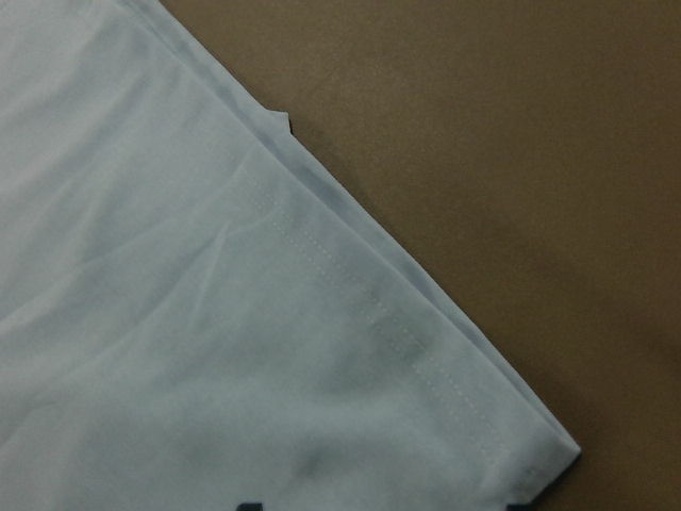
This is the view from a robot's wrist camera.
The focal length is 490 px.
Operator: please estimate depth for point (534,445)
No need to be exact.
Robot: It's roughly 15 cm from the lens.
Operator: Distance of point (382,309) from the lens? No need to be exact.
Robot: Roughly 18 cm.
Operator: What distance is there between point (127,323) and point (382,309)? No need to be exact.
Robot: Straight line: 11 cm.
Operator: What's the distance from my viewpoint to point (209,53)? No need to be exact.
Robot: Somewhere near 24 cm.
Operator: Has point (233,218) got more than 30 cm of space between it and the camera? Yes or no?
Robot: No.
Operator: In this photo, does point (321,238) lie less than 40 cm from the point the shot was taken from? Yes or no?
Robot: Yes.
